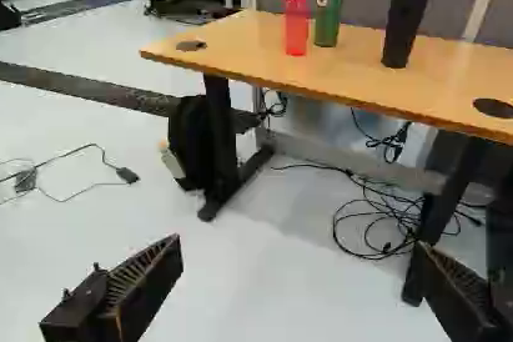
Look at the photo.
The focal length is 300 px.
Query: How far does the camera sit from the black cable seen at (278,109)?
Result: 161.5 cm
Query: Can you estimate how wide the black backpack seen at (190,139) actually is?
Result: 17.6 cm
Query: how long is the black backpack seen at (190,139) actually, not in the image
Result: 41.7 cm
